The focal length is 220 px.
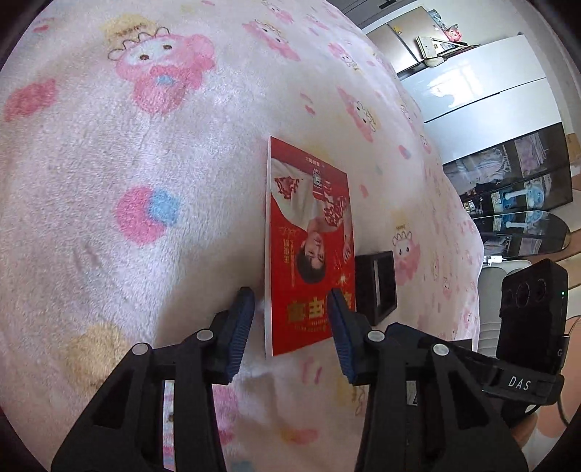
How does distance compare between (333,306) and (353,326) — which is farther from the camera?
(333,306)

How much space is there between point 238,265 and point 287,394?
0.090 metres

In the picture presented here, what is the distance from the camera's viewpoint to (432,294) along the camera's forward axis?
36.8cm

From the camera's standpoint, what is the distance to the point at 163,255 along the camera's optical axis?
87mm

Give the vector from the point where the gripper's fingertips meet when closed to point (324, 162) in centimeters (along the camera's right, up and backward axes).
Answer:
(3.0, 9.7, -4.7)

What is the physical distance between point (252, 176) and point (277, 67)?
13.2cm

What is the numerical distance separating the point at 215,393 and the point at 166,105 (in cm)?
15.2

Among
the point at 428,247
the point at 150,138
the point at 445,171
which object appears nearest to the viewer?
the point at 150,138

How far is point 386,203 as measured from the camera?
0.268m

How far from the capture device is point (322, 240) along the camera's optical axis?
155mm

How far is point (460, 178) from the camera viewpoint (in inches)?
57.69

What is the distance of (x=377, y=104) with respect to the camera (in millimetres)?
332

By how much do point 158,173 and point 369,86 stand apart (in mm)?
422

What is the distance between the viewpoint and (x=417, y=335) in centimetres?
11.5

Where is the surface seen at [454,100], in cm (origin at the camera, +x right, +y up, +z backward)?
(126.4, 104.7, -111.0)

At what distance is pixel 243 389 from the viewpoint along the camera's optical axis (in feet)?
0.322

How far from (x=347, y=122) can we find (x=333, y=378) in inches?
10.65

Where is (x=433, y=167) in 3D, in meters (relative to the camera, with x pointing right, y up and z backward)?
(0.512, 0.246, -0.648)

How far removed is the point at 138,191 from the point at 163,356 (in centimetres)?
7.0

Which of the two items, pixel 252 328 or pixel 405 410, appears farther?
pixel 252 328

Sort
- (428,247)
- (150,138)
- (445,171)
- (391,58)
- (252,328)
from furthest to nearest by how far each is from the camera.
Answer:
(445,171) > (391,58) > (428,247) > (252,328) > (150,138)

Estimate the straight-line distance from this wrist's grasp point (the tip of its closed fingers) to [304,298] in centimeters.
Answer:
1.1

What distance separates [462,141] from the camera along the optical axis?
1.268 metres

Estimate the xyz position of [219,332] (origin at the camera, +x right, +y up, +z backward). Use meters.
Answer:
(-0.027, -0.037, -0.079)

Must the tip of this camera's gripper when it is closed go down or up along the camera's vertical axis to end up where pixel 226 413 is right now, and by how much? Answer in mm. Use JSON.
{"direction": "down", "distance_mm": 60}

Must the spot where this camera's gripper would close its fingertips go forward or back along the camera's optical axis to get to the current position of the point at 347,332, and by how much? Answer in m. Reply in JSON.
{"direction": "back", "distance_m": 0.048}

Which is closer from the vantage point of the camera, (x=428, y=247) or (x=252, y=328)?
(x=252, y=328)
